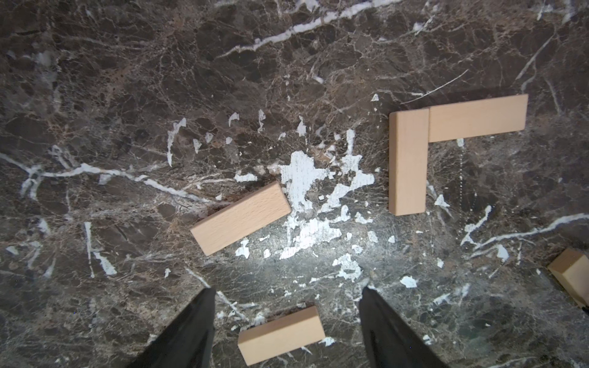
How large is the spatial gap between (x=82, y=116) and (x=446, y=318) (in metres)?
0.418

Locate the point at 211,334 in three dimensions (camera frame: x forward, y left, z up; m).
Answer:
(0.091, 0.034, -0.062)

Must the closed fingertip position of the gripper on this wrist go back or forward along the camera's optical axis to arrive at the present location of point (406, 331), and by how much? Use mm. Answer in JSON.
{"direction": "back", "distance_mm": 27}

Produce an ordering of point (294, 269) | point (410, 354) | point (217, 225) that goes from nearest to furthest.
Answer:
point (410, 354)
point (217, 225)
point (294, 269)

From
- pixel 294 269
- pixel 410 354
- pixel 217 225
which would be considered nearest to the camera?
pixel 410 354

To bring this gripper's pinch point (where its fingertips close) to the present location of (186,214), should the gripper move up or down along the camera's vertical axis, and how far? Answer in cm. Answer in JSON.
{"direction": "up", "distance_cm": 2.3}

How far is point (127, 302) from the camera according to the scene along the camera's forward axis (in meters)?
0.213

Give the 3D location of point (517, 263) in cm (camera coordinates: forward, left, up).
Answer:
(23.0, -25.7, -8.3)

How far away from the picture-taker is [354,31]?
0.573 ft

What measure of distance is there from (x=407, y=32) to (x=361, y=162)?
111mm

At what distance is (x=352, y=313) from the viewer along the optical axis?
23.1cm

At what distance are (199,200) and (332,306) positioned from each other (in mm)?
178

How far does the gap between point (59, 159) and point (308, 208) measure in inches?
8.93

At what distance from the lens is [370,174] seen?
0.200 metres

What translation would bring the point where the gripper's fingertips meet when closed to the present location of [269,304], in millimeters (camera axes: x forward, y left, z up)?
(128, 21, -71)

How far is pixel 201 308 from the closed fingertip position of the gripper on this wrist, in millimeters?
38

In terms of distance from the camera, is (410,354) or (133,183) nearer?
(410,354)

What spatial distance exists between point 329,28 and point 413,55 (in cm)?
7.7

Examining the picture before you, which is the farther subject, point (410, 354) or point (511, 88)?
point (511, 88)

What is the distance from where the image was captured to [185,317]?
0.074m

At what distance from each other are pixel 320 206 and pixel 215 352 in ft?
0.640

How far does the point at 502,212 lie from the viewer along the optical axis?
0.709 feet

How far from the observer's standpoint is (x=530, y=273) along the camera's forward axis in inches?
9.20

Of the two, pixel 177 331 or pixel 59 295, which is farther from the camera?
pixel 59 295

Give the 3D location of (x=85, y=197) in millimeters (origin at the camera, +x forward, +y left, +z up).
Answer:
(189, 186, -11)

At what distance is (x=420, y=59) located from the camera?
0.182 m

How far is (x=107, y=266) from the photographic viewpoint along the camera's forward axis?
0.204 meters
